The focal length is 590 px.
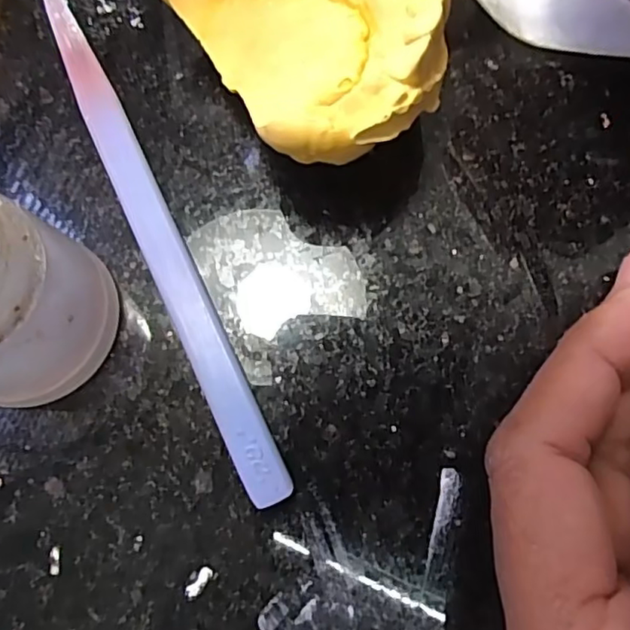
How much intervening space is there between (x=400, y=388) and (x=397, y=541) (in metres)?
0.032

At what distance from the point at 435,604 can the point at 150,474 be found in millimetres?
65

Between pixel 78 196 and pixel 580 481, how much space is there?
12.6 cm

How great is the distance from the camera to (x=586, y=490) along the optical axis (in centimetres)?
9.1

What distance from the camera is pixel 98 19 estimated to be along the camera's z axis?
161 millimetres

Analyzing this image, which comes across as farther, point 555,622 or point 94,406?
point 94,406

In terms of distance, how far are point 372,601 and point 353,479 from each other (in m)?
0.025

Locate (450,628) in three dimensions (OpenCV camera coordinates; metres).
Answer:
(0.027, 0.064, 0.116)

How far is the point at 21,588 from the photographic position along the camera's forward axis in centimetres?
12.2

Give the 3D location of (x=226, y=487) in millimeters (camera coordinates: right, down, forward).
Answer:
(-19, 37, 126)

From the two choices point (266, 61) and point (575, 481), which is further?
point (266, 61)

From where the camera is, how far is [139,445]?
12.9 cm

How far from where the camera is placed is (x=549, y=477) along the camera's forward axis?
0.302 ft

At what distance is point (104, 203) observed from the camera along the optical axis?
14.6 cm

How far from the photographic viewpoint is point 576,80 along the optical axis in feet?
0.490

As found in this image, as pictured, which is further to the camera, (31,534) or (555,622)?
(31,534)

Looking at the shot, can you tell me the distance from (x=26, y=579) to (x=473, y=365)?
105 millimetres

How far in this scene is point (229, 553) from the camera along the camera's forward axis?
123 millimetres

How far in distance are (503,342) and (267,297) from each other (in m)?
0.055

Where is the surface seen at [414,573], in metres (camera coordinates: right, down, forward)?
(0.020, 0.053, 0.119)

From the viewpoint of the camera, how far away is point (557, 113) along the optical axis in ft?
0.483
